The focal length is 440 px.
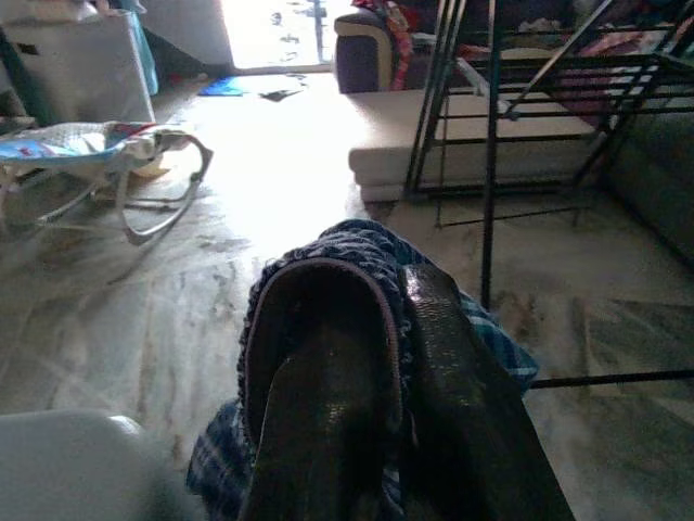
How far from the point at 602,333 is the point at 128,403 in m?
1.00

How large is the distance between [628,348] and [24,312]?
1378 millimetres

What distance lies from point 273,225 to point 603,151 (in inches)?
38.58

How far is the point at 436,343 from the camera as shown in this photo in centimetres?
6.4

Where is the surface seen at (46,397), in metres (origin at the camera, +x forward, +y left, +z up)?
(0.868, 0.603, -0.272)

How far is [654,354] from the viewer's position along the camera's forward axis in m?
0.91

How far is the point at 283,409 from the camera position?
5.9 cm

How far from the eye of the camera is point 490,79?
0.69m

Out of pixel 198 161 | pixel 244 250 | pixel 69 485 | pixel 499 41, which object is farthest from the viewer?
pixel 198 161

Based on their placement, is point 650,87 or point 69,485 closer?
point 69,485

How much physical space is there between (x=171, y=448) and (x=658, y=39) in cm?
151.7

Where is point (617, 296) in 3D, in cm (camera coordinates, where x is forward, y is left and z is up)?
(104.5, -63.8, -8.7)

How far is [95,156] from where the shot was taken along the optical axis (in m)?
1.09

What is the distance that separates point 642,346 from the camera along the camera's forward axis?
92.8 centimetres

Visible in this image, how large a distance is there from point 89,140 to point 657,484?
1.67 m

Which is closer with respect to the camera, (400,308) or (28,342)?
(400,308)

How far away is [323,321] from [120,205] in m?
1.24

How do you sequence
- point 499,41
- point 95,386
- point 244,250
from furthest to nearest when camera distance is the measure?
point 244,250 > point 95,386 > point 499,41

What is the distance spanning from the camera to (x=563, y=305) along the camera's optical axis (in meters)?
1.03

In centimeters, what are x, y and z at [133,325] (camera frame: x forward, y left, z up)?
(101.2, 49.9, -14.9)

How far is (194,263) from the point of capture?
1186 millimetres

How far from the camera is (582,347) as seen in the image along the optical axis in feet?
3.05

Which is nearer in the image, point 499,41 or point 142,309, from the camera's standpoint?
point 499,41
